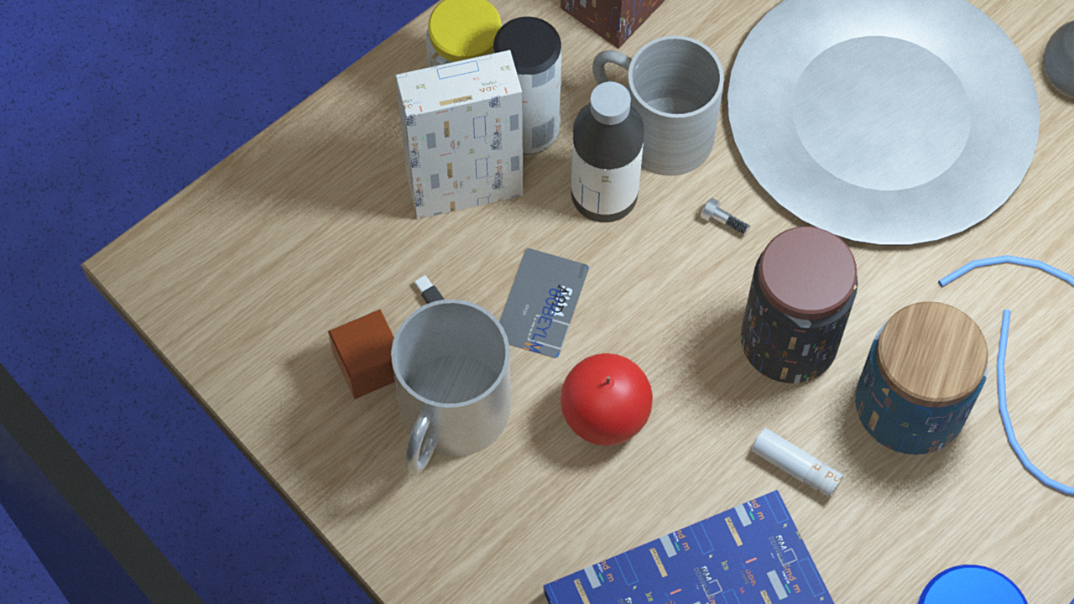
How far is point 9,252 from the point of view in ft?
7.985

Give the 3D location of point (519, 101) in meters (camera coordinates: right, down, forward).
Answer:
(-0.013, -0.151, 1.580)

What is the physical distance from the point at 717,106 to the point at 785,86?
0.370ft

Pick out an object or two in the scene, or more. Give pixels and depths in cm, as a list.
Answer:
- box (461, 133): 160.2 cm
- jar (922, 377): 153.6 cm

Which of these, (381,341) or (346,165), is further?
(346,165)

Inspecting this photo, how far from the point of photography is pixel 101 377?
2368 mm

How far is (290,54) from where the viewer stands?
2.547 metres

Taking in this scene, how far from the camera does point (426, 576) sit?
1583 millimetres

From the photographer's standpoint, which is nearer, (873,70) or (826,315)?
(826,315)

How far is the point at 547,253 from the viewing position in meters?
1.697

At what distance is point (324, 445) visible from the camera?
5.339ft

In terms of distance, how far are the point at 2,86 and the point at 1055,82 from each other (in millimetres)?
1339

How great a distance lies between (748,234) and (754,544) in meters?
0.270

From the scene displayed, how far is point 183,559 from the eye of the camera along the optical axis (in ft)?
7.471

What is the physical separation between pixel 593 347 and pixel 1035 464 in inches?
13.95

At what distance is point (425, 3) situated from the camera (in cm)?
257.8

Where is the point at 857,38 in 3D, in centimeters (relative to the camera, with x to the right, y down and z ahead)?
(27.2, -22.4, 177.9)

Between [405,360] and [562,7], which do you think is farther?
[562,7]
